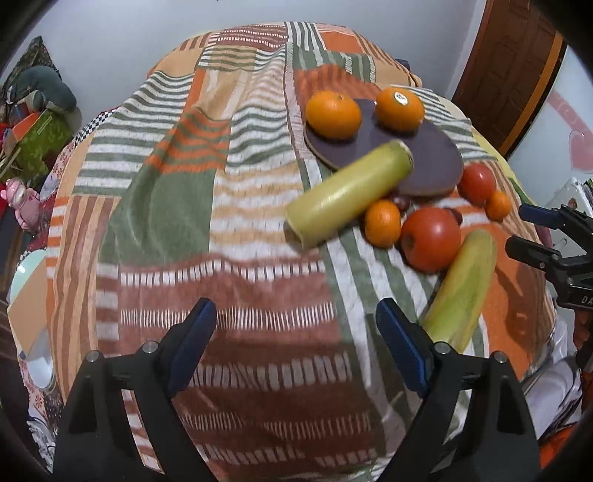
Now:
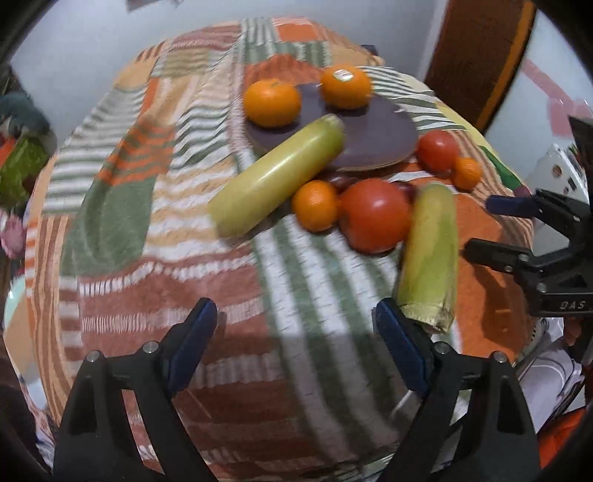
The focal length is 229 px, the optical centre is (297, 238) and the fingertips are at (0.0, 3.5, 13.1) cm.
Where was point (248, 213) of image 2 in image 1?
[327, 224]
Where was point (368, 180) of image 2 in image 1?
[429, 207]
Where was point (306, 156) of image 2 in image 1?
[380, 177]
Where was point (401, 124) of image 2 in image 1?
[450, 154]
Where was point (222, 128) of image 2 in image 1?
[283, 133]
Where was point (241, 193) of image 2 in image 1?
[320, 204]
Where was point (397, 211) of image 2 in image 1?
[452, 239]
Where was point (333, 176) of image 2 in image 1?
[395, 197]
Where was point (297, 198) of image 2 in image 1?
[368, 215]
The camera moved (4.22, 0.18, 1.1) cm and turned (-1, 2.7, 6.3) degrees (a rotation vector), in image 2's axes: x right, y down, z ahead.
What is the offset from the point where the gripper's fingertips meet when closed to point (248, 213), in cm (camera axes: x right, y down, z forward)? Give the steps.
Match in image 1: (327, 224)
Lens distortion: small
With the camera's turn undone = (327, 224) rotated by (1, -2.7, -6.3) degrees = (314, 217)
Disparity in x = 314 − 248 = 66 px
Pixels from centre = 314 − 297 = 17 px
Depth = (focal length × move right − pixels from centre × move ahead) / disparity = (229 × 4.22 − 17 × 1.1) / 66 = (966.38 − 18.7) / 66 = 947.68 / 66 = 14.4 cm
Right of the camera = (x − centre x) × depth / focal length = (248 − 297) × 14.4 / 229 = -3.1 cm
Down from the camera = (y − centre y) × depth / focal length = (213 − 238) × 14.4 / 229 = -1.6 cm
From the fingertips = (right, down, depth) − fingertips = (-3.1, -1.6, 14.4) − (0.0, 3.5, 13.1) = (-3.1, -5.1, 1.3) cm
Between the fingers? no
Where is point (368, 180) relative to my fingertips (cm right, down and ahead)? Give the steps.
Match in image 1: (429, 207)
Lens distortion: too large to triangulate
Depth ≈ 14.3 cm
Right of the camera ≈ 4.7 cm
Down from the camera ≈ -3.9 cm
From the fingertips = (right, down, depth) − fingertips = (4.7, -3.9, 14.3) − (0.0, 3.5, 13.1) = (4.7, -7.4, 1.2) cm
Between the fingers? no
